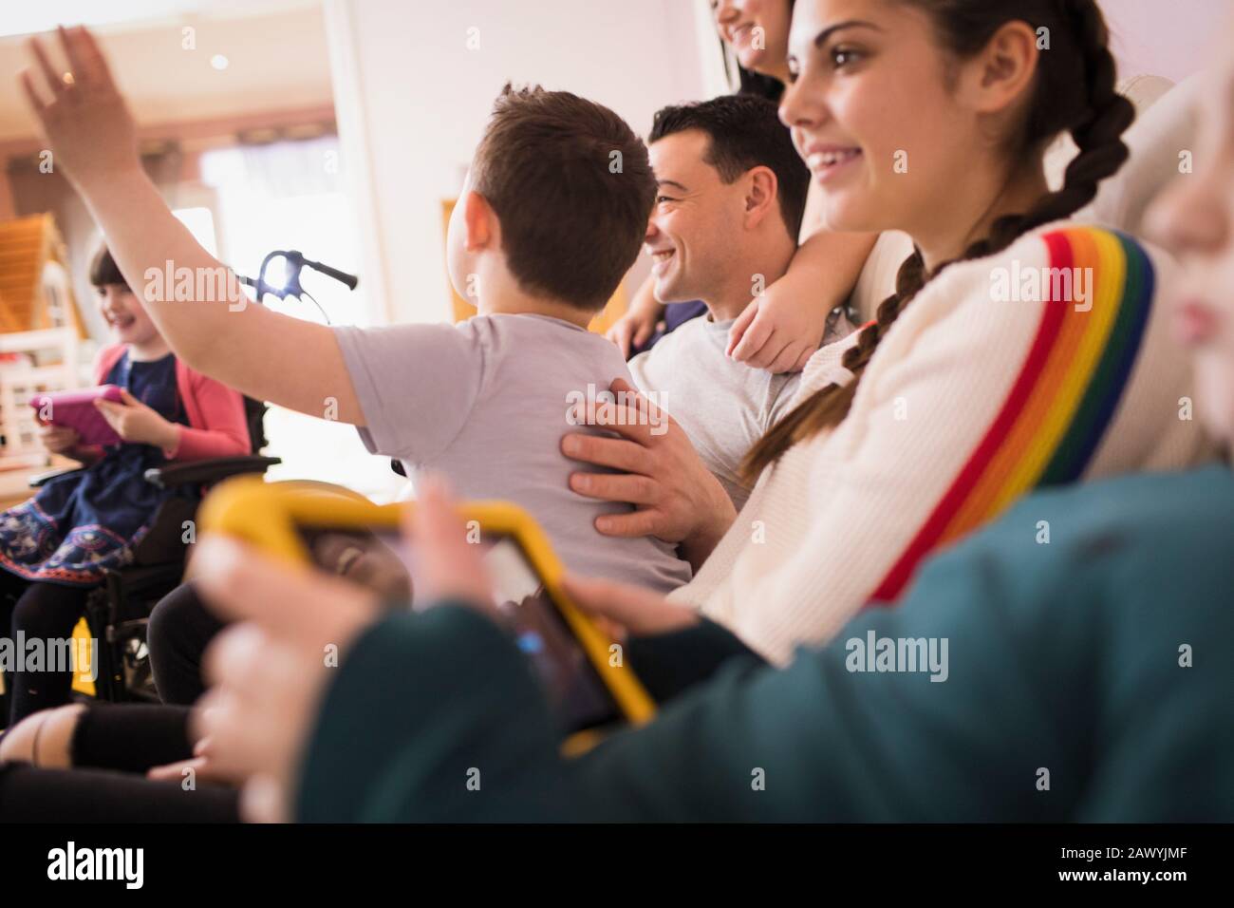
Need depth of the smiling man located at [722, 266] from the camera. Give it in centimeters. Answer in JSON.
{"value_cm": 197.5}
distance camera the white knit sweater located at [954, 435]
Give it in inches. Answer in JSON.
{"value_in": 41.8}
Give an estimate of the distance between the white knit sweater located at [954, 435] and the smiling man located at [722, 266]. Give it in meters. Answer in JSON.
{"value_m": 0.946}
